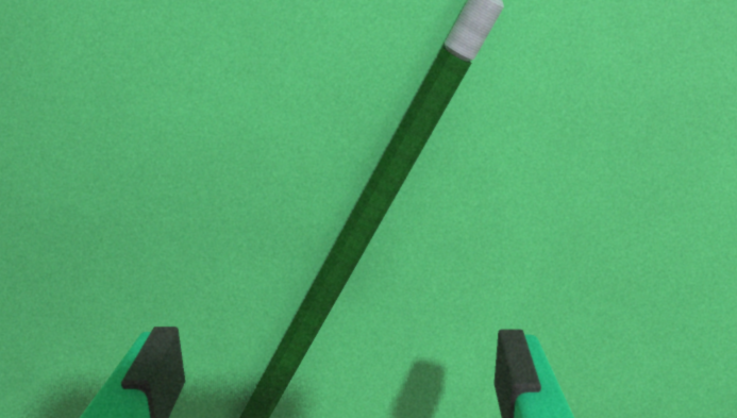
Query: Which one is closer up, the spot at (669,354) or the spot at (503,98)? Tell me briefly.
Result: The spot at (503,98).
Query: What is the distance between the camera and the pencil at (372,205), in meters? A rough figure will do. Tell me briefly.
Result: Close to 0.16 meters.
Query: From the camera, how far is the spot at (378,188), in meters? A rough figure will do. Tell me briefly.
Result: Close to 0.16 meters.
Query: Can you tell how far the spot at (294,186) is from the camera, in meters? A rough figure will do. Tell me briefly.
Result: Roughly 0.16 meters from the viewpoint.
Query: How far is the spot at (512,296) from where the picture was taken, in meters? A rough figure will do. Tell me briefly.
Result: The depth is 0.17 meters.
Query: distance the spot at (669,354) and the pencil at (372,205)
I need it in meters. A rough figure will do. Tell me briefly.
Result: Roughly 0.09 meters in a straight line.
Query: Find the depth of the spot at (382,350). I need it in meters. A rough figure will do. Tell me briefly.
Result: 0.18 meters, roughly.
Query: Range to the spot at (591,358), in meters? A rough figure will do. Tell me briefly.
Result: It's 0.18 meters away.
